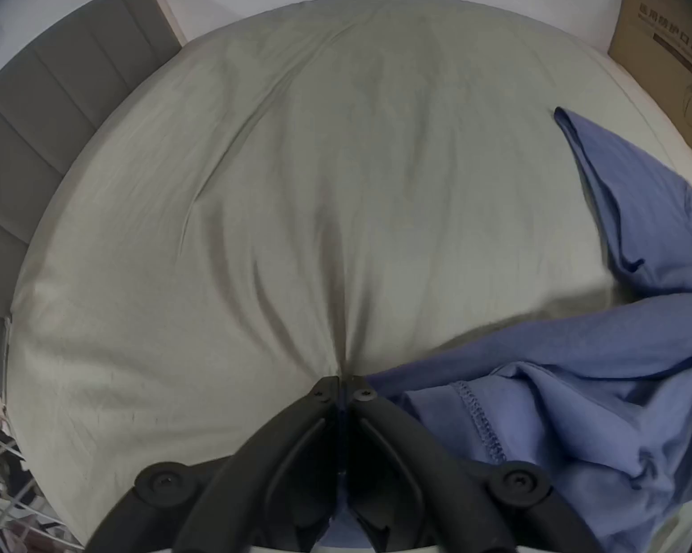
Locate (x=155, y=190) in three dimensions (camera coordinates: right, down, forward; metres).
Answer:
(-0.152, -0.069, 0.159)

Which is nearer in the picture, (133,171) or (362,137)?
(362,137)

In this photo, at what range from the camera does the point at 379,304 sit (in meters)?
0.107

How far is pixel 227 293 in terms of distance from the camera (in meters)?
0.117

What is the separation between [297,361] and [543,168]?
183 millimetres

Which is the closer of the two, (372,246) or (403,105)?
(372,246)

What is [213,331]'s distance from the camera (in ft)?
0.367

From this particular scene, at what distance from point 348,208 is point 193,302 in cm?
9.5

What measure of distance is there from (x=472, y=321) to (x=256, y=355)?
9.6 cm

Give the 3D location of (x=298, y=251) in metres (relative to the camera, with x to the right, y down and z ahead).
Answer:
(-0.023, -0.012, 0.120)

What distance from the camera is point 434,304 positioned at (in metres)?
0.104

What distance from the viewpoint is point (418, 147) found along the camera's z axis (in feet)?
0.444

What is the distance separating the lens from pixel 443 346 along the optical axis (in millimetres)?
98

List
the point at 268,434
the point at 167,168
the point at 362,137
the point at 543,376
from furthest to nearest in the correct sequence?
1. the point at 167,168
2. the point at 362,137
3. the point at 543,376
4. the point at 268,434

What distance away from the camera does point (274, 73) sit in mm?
201

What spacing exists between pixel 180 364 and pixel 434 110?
0.733ft

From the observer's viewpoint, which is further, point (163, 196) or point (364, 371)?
point (163, 196)

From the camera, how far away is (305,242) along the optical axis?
0.121 metres

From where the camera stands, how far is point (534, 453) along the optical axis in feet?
0.238

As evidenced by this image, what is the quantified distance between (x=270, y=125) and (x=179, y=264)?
4.65 inches

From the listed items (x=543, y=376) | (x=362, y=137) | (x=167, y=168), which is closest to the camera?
(x=543, y=376)

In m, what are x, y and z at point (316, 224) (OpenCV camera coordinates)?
(-0.015, -0.026, 0.124)
